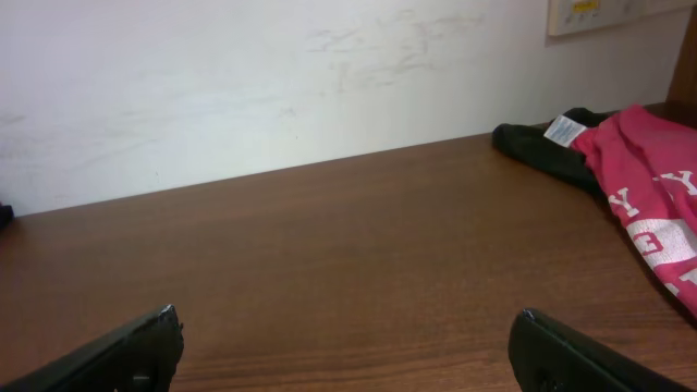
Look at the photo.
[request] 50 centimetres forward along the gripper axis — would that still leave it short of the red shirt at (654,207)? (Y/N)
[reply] N
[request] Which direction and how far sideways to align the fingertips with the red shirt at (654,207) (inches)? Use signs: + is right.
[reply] 11.5
